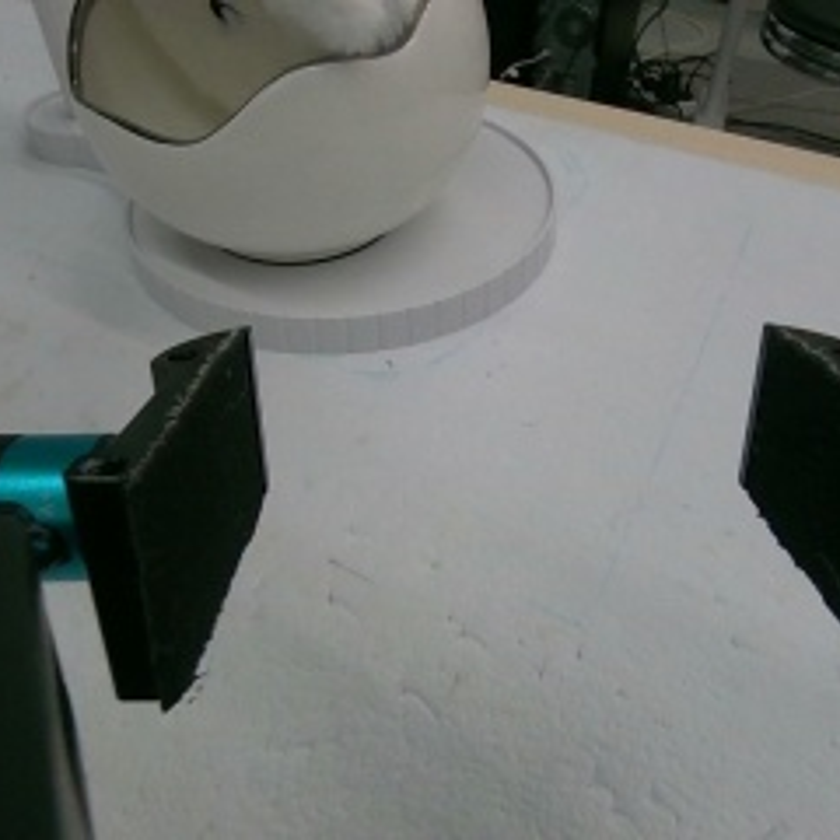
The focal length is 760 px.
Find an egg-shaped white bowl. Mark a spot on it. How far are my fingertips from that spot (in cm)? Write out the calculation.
Where the fingertips would meet: pixel (503, 463), depth ≈ 11.2 cm
Egg-shaped white bowl: pixel (288, 166), depth ≈ 21.1 cm
Forward = object depth − fingertip depth = 21.1 − 11.2 = 9.9 cm
Right of the fingertips ≈ -5.2 cm
Down from the fingertips ≈ -7.7 cm
Distance = √(forward² + right² + down²) = √(9.9² + (-5.2)² + (-7.7)²) = 13.6 cm
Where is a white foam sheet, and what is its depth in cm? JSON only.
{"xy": [533, 656], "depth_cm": 17.8}
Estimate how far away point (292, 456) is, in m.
0.221
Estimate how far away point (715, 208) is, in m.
0.319
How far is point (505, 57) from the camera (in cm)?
162.1
